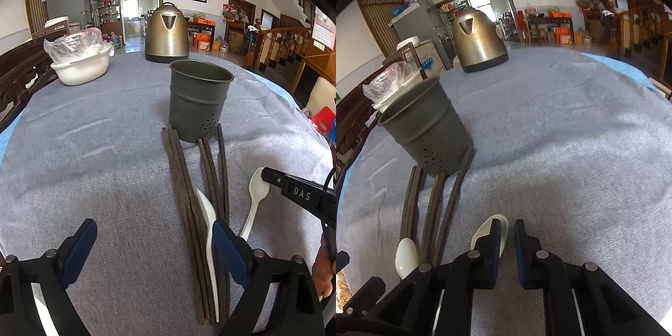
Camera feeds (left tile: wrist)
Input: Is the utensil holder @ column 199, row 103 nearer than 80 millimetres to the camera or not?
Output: No
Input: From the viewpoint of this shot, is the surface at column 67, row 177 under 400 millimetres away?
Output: Yes
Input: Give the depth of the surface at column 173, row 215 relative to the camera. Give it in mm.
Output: 163
